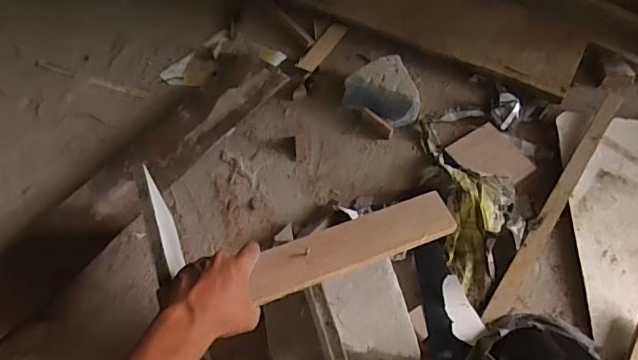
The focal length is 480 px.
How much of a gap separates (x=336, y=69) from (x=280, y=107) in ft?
0.504

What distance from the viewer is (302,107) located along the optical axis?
0.955m

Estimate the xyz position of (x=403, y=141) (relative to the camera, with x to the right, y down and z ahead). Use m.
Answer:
(0.160, -0.072, 0.904)

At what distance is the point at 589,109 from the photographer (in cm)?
93.1

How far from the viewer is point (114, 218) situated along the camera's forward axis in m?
0.792

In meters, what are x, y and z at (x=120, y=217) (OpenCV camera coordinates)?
(-0.331, 0.062, 0.797)

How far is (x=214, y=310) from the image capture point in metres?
0.459

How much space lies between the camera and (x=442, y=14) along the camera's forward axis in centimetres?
104.3

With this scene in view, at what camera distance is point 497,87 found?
962mm

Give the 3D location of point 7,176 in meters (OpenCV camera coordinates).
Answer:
(-0.568, -0.007, 0.871)

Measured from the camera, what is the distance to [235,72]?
0.975m

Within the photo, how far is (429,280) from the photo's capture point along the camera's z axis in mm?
728

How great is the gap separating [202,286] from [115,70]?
0.718 meters

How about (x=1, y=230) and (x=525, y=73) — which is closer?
(x=1, y=230)

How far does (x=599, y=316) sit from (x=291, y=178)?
53.5 cm

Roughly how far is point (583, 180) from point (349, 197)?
1.339 feet

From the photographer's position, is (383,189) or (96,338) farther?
(383,189)

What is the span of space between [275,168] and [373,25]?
0.419 meters

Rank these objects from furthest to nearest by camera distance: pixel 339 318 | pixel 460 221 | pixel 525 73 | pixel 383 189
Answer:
pixel 525 73 → pixel 383 189 → pixel 460 221 → pixel 339 318

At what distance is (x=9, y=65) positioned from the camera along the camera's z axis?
1.028 meters

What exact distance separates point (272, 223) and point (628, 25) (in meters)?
0.834

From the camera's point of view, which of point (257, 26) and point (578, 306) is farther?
point (257, 26)

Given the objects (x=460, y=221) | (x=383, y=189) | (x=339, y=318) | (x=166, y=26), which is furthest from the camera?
(x=166, y=26)
